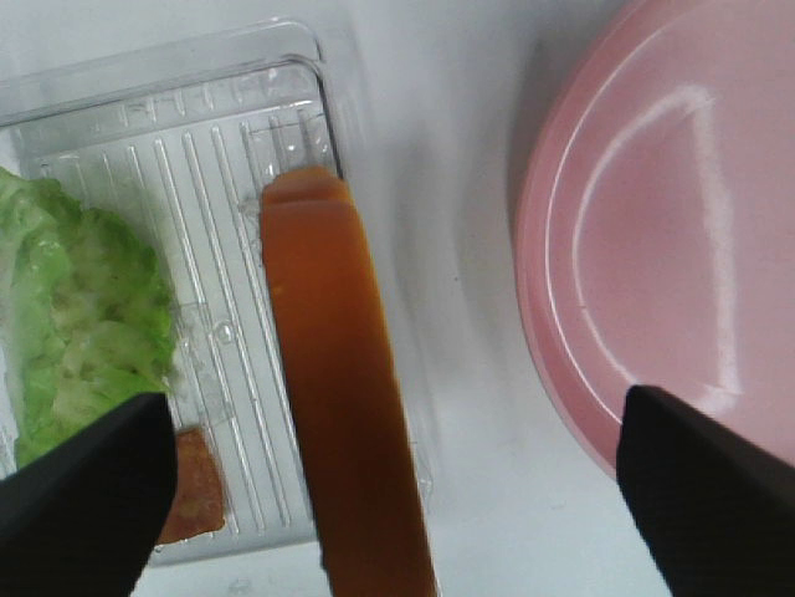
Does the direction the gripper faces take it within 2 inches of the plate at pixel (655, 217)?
Nope.

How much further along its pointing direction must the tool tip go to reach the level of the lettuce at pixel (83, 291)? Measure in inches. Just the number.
4.3

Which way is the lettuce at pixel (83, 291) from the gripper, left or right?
left

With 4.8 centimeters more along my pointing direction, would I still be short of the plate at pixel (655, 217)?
Yep.

